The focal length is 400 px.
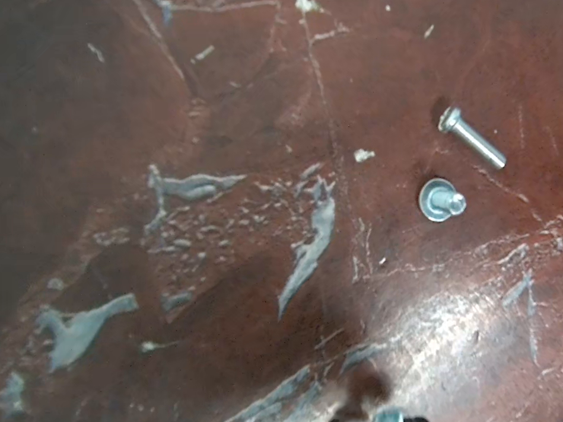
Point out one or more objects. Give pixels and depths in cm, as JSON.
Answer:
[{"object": "reddish-brown marble-patterned tabletop", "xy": [54, 132], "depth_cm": 11.4}]

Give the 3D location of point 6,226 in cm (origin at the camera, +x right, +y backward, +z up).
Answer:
(-6.5, -11.6, -0.3)

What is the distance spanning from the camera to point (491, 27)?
10.4 cm

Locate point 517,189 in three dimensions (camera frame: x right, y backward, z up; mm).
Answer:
(72, -108, 6)

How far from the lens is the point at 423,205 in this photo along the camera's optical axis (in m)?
0.11

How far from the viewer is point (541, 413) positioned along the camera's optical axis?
114mm

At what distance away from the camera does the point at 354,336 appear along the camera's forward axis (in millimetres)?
115

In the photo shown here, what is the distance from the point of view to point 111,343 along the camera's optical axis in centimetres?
11.8

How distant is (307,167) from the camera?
0.11 meters

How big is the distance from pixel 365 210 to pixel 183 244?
0.162 feet

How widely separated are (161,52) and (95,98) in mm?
19

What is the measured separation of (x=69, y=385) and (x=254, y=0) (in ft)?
0.35

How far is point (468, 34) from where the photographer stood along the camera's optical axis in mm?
105

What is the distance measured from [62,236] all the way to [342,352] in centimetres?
7.8

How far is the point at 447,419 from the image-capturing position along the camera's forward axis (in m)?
0.12
